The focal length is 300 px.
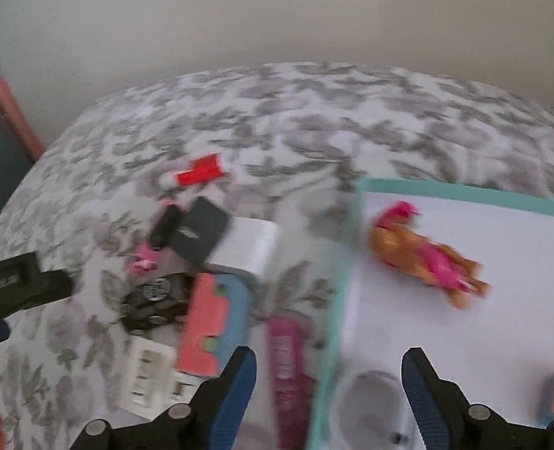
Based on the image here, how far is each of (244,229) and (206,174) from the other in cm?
10.6

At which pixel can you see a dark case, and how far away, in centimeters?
[200,231], 20.3 centimeters

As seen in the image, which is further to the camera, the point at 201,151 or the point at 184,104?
the point at 184,104

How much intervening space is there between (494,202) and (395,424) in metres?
0.169

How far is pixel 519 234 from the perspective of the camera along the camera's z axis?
0.177m

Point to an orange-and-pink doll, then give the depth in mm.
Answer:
[424, 256], 152 mm

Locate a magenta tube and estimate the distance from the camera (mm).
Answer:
(289, 379), 158 mm

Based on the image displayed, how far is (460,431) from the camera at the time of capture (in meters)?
0.054

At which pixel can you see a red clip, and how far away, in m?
(200, 170), 0.290 m

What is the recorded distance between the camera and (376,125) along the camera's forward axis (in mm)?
294

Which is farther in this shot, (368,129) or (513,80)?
(513,80)

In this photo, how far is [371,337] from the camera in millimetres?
166

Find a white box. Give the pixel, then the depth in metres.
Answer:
(249, 246), 0.202 metres

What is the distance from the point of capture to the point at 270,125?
0.333 metres

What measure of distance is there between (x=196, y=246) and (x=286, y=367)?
0.324ft

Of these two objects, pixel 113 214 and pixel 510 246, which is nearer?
pixel 510 246

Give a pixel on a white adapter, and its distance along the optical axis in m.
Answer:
(150, 384), 0.161 m

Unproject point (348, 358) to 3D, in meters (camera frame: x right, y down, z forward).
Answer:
(0.041, 0.078, 0.162)

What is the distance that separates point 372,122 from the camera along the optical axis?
299mm

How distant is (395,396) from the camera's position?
0.140m

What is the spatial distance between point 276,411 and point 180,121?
1.281 feet

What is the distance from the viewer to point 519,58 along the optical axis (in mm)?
290

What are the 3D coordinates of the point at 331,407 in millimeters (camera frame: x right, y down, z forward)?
(25, 92, 133)
